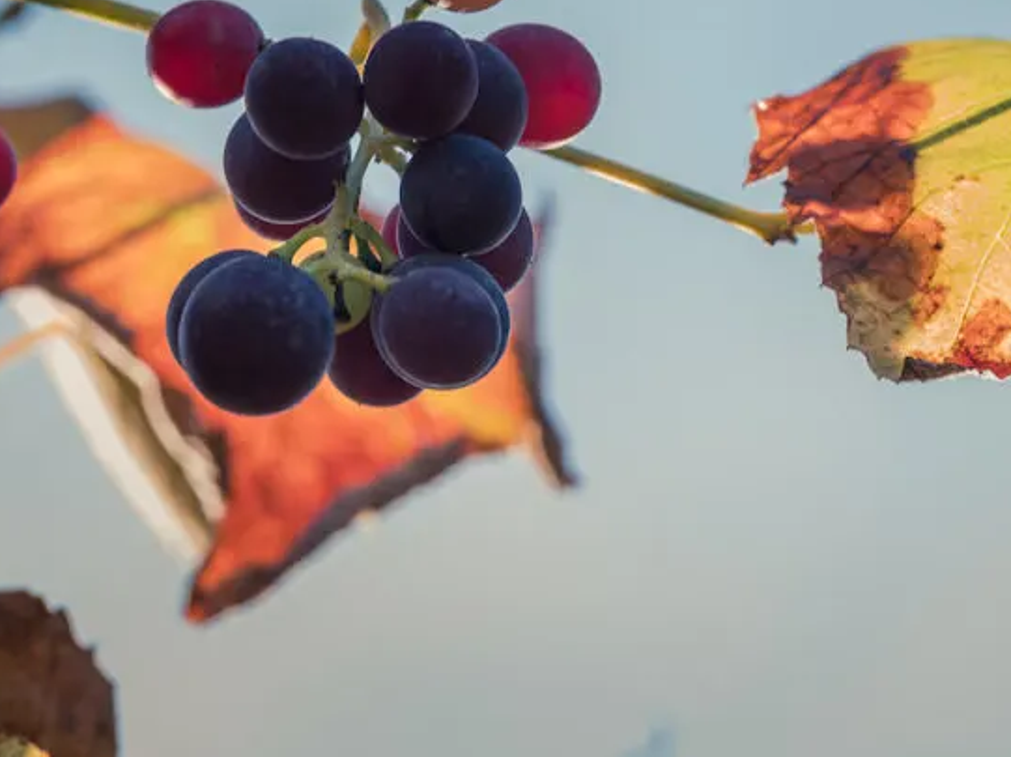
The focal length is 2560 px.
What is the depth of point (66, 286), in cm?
36.0
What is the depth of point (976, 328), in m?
0.262
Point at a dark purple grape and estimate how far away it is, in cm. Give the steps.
Pixel: (258, 337)
Edge pixels: (223, 410), (288, 264)
Size in the image = √((288 - 223)² + (410 - 264)²) = 160 px
Actual size ≈ 1.4 cm
Depth = focal length · actual size / size in the image = 2560 · 1.4 / 160 = 22.4 cm
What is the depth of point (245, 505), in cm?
33.0
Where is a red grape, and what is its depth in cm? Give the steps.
Pixel: (552, 83)
Edge pixels: (529, 25), (574, 137)
Size in the image = √((574 - 529)² + (137 - 25)²) = 121 px
Actual size ≈ 1.2 cm
Depth = focal length · actual size / size in the image = 2560 · 1.2 / 121 = 25.4 cm
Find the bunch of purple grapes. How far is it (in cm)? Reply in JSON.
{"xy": [313, 154], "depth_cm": 23.8}
